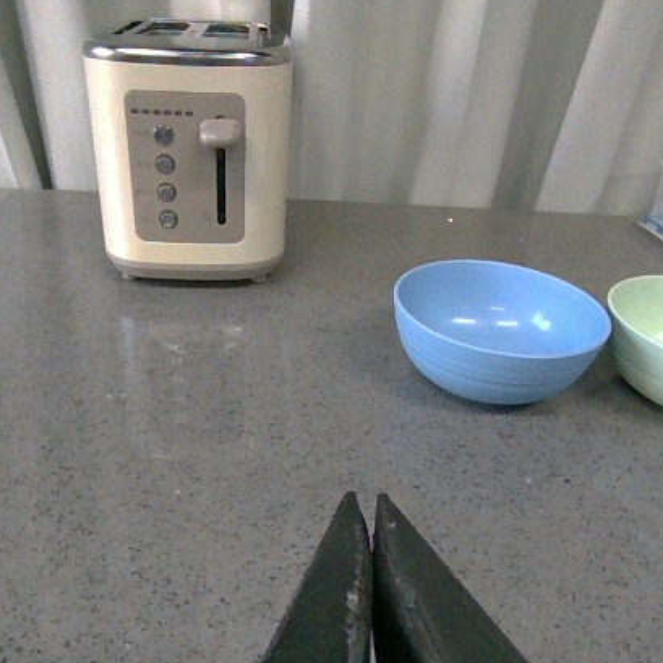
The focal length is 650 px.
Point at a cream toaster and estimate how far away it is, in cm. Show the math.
Pixel: (190, 96)
Edges: (94, 149), (287, 149)
Size in the image = 287 - 94 = 193 px
Actual size ≈ 14.4 cm
Depth = focal length × actual size / size in the image = 650 × 14.4 / 193 = 48.5 cm
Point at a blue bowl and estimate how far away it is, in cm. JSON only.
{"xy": [496, 331], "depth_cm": 47.1}
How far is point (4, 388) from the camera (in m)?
0.406
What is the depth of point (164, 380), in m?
0.423
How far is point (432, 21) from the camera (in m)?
0.664
